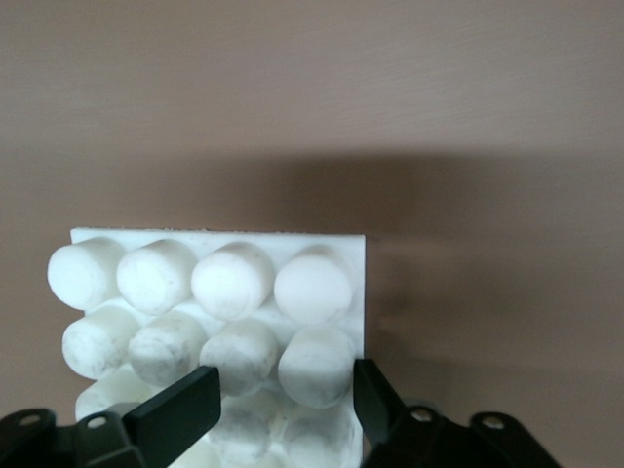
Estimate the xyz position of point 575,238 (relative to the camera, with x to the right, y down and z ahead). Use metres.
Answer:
(0.088, 0.001, 0.126)

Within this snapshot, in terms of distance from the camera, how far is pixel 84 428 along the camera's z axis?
102 mm

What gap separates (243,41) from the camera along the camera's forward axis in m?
0.134

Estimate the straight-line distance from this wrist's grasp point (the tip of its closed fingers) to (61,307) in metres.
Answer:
0.120

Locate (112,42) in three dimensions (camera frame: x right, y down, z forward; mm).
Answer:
(-78, -75, 144)

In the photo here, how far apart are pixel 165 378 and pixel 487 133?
0.474 feet

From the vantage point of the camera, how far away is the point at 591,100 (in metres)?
0.116

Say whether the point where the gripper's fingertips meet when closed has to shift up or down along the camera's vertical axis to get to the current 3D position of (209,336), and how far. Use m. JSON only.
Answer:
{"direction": "up", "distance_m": 0.020}

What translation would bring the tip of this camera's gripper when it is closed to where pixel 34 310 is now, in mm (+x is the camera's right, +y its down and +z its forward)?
(-131, -22, 26)

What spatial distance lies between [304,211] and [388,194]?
0.106ft

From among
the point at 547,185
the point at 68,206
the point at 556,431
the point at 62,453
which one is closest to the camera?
the point at 62,453

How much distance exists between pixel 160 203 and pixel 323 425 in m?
0.107

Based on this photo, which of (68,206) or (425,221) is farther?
(68,206)

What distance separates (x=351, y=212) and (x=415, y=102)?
0.044 meters

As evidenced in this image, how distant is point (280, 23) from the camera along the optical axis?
0.130 metres

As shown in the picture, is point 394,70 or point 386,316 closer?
point 394,70

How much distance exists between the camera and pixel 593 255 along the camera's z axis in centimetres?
12.6

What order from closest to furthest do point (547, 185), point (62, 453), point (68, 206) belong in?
point (62, 453) < point (547, 185) < point (68, 206)

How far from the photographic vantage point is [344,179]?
140 mm

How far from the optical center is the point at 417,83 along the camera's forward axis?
0.410 feet

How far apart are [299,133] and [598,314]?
123 mm

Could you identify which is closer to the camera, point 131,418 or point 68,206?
point 131,418

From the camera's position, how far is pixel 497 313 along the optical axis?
140 millimetres

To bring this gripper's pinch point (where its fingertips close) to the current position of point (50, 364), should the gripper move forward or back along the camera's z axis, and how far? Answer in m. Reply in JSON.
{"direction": "forward", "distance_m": 0.034}

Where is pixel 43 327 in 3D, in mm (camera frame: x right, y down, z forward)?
(-139, 47, 192)

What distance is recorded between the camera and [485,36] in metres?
0.118

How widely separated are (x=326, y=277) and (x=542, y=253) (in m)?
0.076
